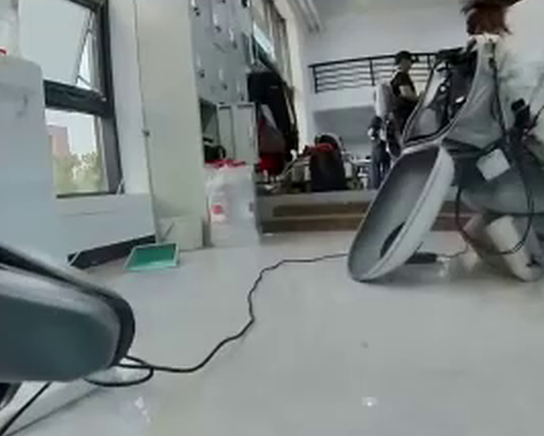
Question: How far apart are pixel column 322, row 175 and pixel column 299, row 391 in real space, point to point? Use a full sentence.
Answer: As the crow flies, pixel column 322, row 175 to pixel column 299, row 391 is 284.4 centimetres.

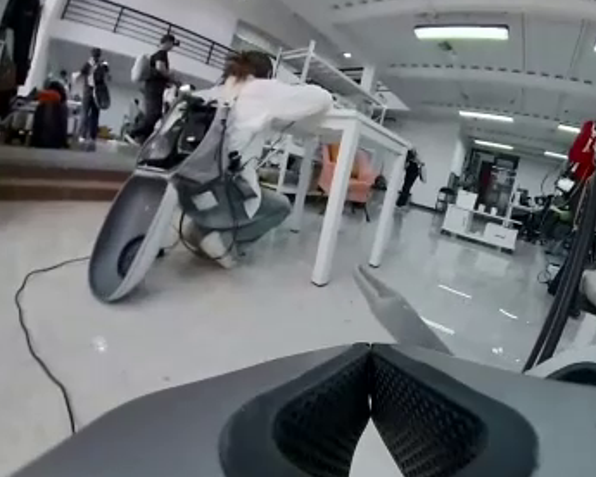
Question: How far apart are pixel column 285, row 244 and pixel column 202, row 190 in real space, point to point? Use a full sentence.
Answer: As the crow flies, pixel column 285, row 244 to pixel column 202, row 190 is 80.4 centimetres.

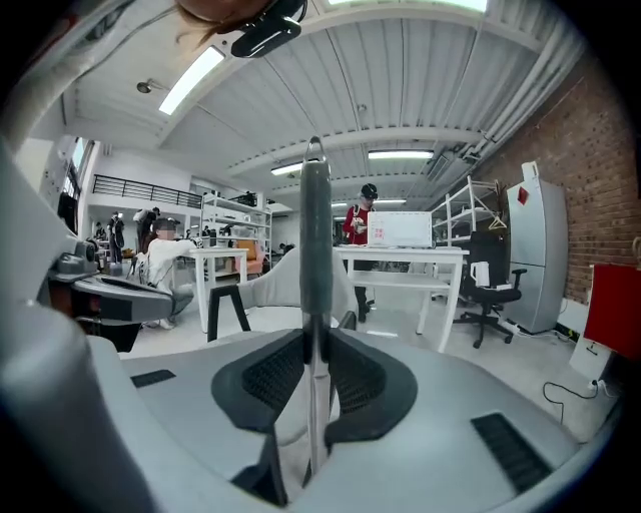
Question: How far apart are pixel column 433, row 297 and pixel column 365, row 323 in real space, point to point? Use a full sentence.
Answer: As the crow flies, pixel column 433, row 297 to pixel column 365, row 323 is 156.7 centimetres.

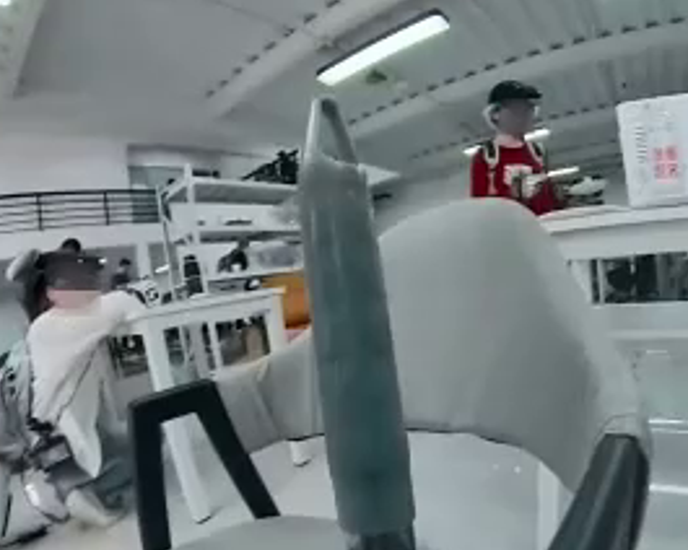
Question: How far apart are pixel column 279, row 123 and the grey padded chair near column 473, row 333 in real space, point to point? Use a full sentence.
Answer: As the crow flies, pixel column 279, row 123 to the grey padded chair near column 473, row 333 is 493.0 centimetres.

